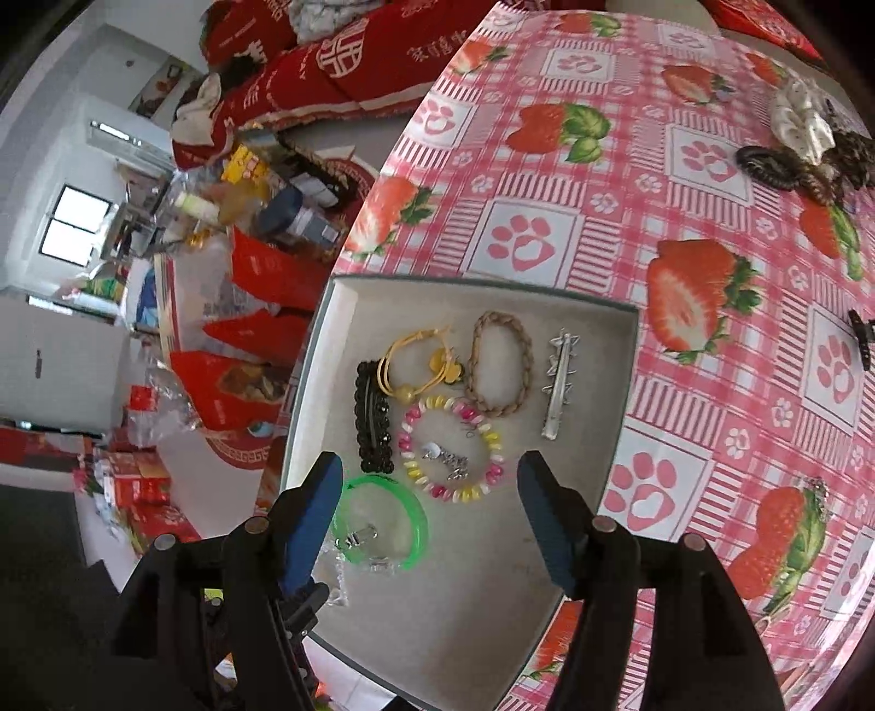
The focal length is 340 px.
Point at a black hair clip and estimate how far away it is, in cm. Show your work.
Location: (372, 403)
Edge pixels: (367, 361), (377, 473)
Size in pixels = √((377 - 367)² + (473 - 361)²) = 112 px
Real size ≈ 8.0 cm
Depth = focal length · real size / size in pixels = 340 · 8.0 / 112 = 24.3 cm
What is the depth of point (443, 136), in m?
0.263
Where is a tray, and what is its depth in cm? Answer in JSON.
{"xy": [448, 630], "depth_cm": 18.8}
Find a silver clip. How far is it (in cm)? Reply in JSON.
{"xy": [563, 344], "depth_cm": 18.4}
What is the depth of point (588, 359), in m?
0.180
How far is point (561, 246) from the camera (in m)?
0.202
